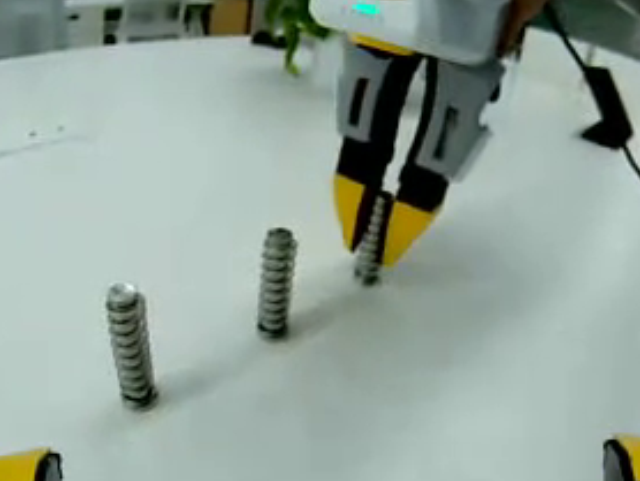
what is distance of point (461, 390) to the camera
about 22.7 cm

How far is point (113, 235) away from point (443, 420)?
about 23.7 cm

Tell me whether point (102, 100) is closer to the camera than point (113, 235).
no

